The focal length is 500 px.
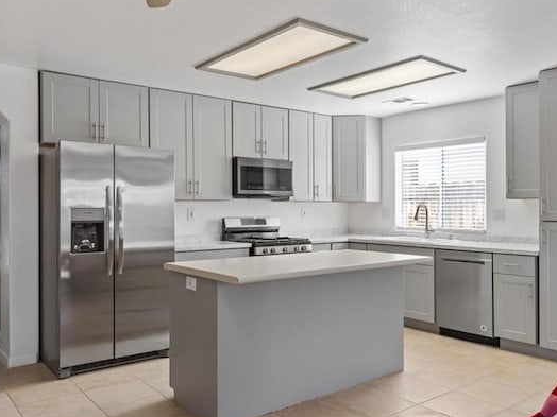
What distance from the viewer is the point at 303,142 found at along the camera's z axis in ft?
18.9

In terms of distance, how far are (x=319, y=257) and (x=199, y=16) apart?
1746 mm

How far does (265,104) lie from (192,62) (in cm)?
166

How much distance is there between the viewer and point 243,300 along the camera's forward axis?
2.91m

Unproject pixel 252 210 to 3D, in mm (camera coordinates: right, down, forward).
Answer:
(-293, 25, 5721)

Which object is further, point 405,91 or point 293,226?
point 293,226

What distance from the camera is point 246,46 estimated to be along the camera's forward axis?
11.0 ft

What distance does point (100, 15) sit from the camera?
2917 millimetres

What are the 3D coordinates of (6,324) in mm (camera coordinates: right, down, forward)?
(-2125, 908, 4023)

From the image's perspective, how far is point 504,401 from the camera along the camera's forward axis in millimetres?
3126

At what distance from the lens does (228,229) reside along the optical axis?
5.44 metres

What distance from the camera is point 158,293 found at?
13.8 ft

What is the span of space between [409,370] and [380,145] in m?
3.10

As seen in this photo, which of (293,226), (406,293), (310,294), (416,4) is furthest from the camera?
(293,226)

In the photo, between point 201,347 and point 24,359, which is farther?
point 24,359

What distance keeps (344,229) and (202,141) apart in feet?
8.13

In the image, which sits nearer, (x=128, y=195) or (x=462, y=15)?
(x=462, y=15)

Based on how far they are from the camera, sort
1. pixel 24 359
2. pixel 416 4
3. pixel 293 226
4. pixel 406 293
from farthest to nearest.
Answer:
pixel 293 226 > pixel 406 293 > pixel 24 359 > pixel 416 4

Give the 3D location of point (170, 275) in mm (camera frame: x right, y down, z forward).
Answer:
(-688, 428, 3245)

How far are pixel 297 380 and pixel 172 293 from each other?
96cm

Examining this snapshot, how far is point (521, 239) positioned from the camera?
473cm

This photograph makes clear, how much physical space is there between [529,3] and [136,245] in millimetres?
3194

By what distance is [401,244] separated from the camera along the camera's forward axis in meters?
5.06
